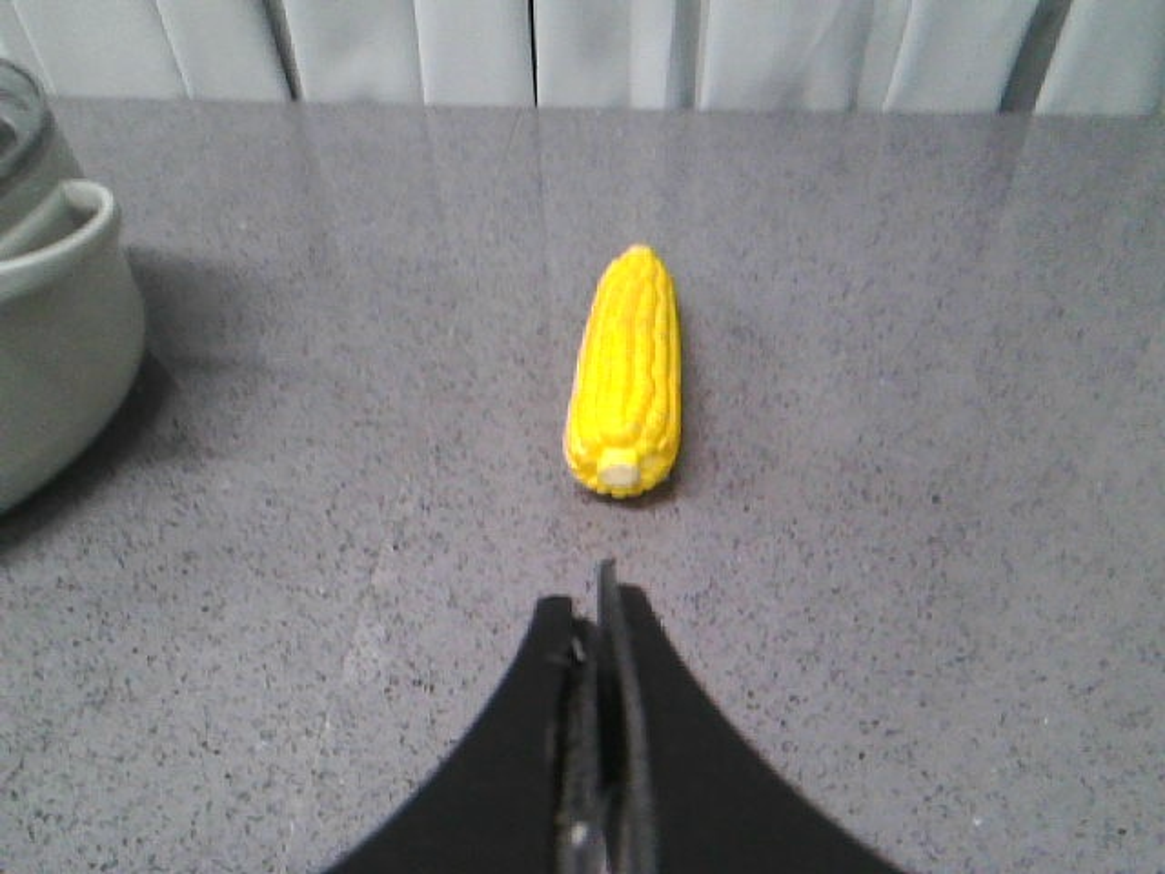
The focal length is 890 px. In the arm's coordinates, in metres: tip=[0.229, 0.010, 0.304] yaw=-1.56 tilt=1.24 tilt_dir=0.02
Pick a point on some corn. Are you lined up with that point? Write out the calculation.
Corn: at (621, 436)
Where the gripper would land if lowered straight down: below the picture
Gap right in the picture ≈ 0.006 m
Gap up in the picture ≈ 0.212 m
Picture right, in the arm's axes = (cos(yaw), sin(yaw)) = (cos(-1.56), sin(-1.56)) = (0.011, -1.000)
Picture up, in the arm's axes = (-sin(yaw), cos(yaw)) = (1.000, 0.011)
Move = gap right * picture right + gap up * picture up = 0.006 * (0.011, -1.000) + 0.212 * (1.000, 0.011) = (0.212, -0.004) m
Target = tip + move = (0.229, 0.010) + (0.212, -0.004) = (0.441, 0.006) m
Distance to move = sqrt(0.212^2 + (-0.004)^2) = 0.212 m
Lined up (within 0.02 m)? 0.212 >= 0.02, so no
